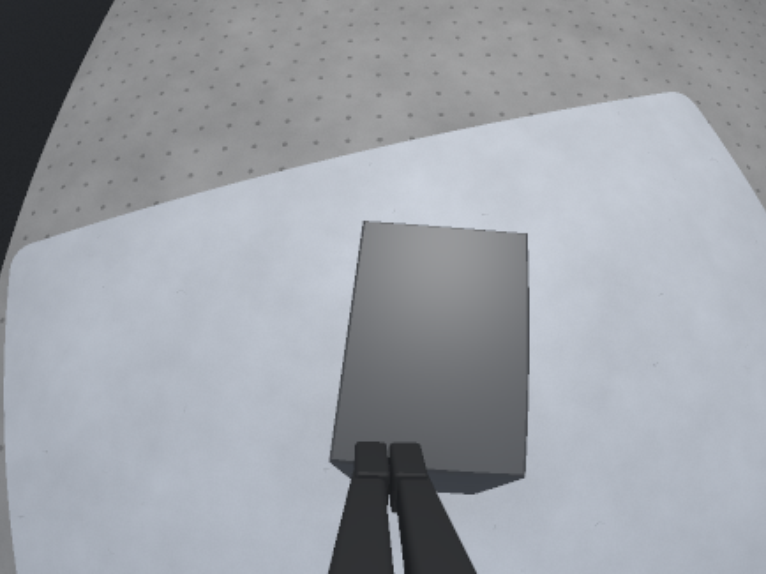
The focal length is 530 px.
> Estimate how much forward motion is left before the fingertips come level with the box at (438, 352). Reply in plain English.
The box lies ahead of the gripper tips, along the gripper axis, by 1.7 centimetres.
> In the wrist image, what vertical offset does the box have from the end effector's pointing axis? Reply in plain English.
In the gripper's frame, the box sits relative to its pointing line, up or down, at 2.2 centimetres up.
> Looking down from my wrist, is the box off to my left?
no
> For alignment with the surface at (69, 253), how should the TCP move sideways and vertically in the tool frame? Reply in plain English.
For a straight-on approach to the surface at (69, 253), shift the end effector 17.2 centimetres to the left and 3.2 centimetres up.
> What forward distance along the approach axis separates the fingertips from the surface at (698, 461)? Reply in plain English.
The forward distance from the fingertips along the gripper's axis to the surface at (698, 461) is 7.0 centimetres.
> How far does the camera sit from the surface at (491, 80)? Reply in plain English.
The z-distance from the camera to the surface at (491, 80) is 31.2 centimetres.
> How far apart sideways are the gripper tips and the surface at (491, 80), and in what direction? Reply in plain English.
With respect to the gripper tips, the lateral displacement of the surface at (491, 80) is 7.7 centimetres to the right.
